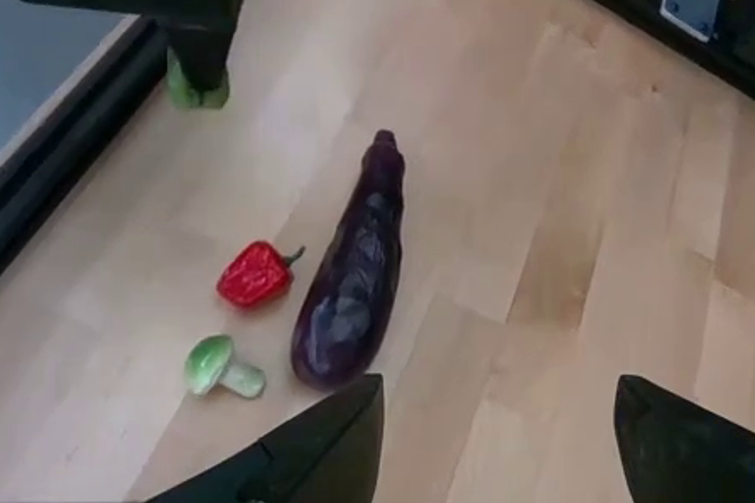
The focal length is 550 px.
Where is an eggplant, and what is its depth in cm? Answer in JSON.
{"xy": [353, 267], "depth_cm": 27.4}
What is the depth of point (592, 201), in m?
0.39
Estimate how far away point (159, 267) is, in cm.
27.8
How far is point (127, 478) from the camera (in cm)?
24.5
